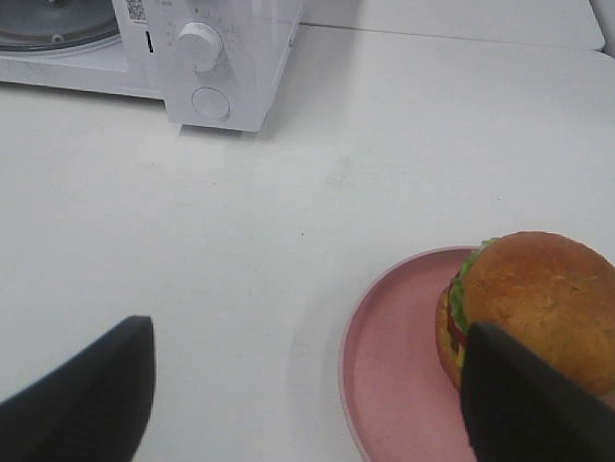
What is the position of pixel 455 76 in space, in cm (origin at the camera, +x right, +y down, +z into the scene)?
(17.0, -17.8, 62.4)

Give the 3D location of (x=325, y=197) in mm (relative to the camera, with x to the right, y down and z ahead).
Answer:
(16, -30, 494)

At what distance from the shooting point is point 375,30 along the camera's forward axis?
2.258 ft

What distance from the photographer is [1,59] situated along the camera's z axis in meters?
0.528

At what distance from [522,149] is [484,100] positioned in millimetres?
84

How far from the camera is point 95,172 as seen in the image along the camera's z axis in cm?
51.1

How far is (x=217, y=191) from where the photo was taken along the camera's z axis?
1.632 ft

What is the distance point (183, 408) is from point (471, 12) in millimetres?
615

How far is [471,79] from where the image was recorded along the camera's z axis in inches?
24.38

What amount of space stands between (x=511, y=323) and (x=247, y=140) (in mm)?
336

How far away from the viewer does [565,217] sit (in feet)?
1.583

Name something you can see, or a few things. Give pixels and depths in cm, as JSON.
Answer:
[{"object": "burger", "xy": [538, 313], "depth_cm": 28.5}, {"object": "table", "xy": [293, 215], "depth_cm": 47.9}]

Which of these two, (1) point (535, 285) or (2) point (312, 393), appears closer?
(1) point (535, 285)

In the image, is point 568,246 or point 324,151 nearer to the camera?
point 568,246

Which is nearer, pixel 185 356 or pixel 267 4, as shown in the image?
pixel 185 356

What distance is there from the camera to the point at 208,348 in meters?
0.394

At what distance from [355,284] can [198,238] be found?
137mm

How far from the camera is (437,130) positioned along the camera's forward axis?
22.00 inches
